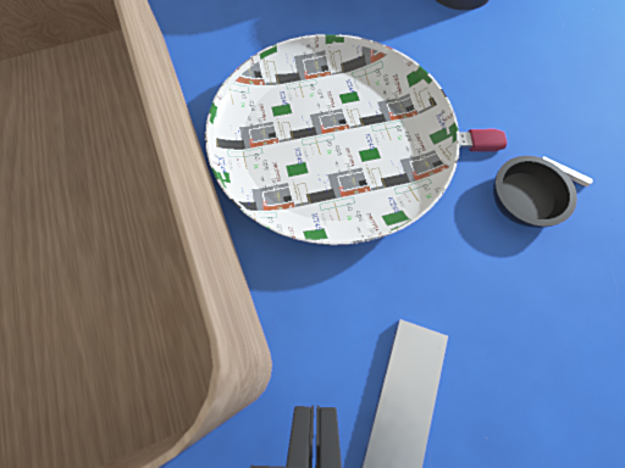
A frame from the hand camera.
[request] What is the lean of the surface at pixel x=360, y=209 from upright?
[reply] 90 degrees
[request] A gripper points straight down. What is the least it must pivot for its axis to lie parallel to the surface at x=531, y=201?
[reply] 90 degrees
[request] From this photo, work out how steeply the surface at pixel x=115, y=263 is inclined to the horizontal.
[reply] 0 degrees
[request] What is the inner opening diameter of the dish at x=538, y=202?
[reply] 2 in
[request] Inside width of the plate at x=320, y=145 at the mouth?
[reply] 7 in
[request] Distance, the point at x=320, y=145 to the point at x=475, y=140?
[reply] 5 in
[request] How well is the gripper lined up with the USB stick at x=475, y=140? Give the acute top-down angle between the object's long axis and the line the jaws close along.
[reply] 3 degrees
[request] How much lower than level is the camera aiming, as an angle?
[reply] 69 degrees
